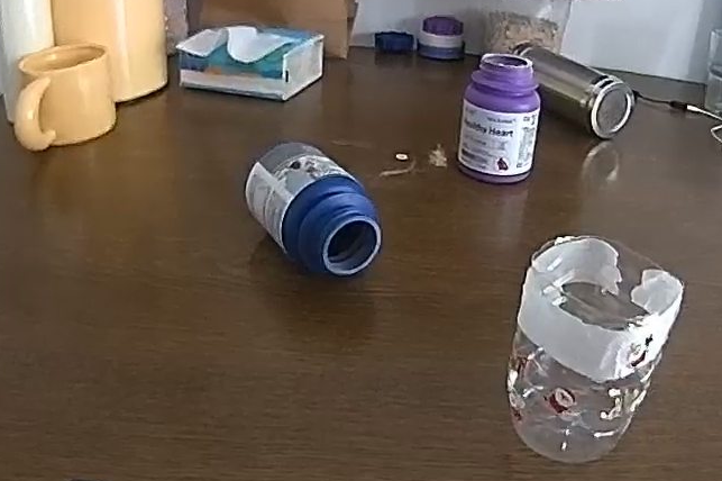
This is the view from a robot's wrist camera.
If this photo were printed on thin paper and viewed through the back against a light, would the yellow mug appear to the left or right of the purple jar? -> right
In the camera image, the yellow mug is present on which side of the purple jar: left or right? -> left
